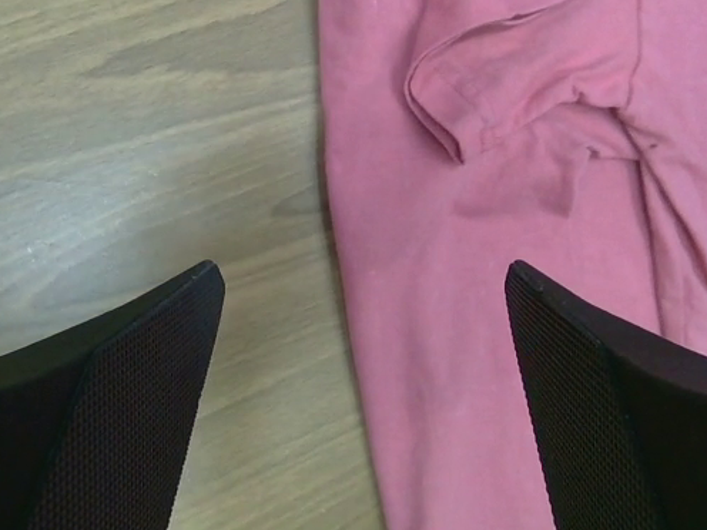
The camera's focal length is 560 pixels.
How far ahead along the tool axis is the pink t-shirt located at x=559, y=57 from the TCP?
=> approx. 13.0 cm
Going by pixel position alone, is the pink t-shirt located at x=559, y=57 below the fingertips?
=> no
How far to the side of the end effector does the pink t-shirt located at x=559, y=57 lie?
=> right 8.5 cm
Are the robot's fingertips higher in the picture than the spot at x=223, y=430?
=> yes
